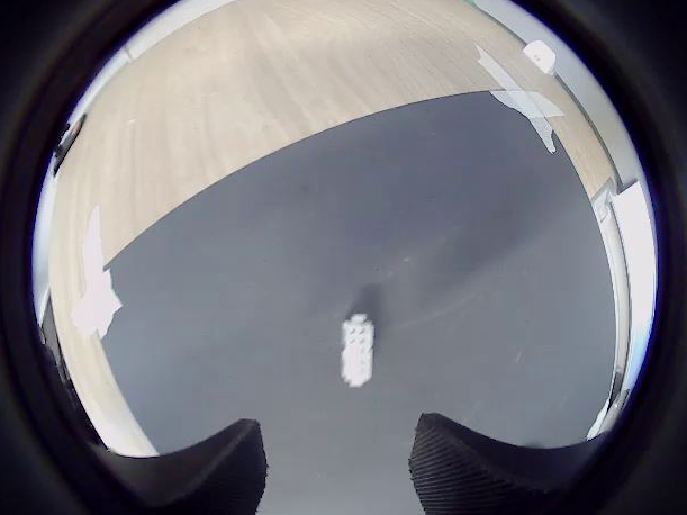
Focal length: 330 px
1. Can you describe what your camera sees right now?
A small white ridged piece lies on a dark grey mat, just beyond my two black gripper fingers. The mat sits on a light wood-coloured surface and its far corners are held down with pale tape. The view is a round, wide-angle one with black around the edges.
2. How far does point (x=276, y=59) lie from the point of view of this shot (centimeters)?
I'd estimate 17.7 cm.
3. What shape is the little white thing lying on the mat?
Narrow and elongated, roughly rectangular
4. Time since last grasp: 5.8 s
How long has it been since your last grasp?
It has been 5.8 seconds since my last grasp.
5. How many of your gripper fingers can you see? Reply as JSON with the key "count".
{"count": 2}
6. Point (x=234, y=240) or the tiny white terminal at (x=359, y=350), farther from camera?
I think point (x=234, y=240).
